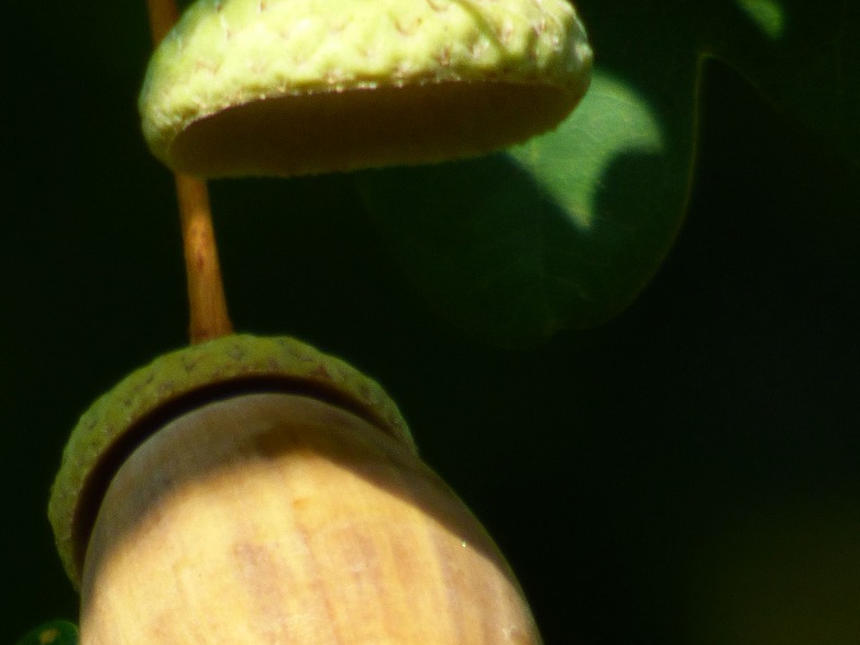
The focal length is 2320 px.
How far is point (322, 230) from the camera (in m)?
0.110
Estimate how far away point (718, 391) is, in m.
0.110
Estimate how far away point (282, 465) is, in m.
0.082
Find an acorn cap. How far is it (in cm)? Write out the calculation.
Location: (185, 395)
Edges: (55, 479), (337, 358)
Apparent size = √((337 - 55)² + (479 - 358)²) = 307 px
Actual size ≈ 1.2 cm
Depth = focal length × actual size / apparent size = 2320 × 1.2 / 307 = 9.1 cm
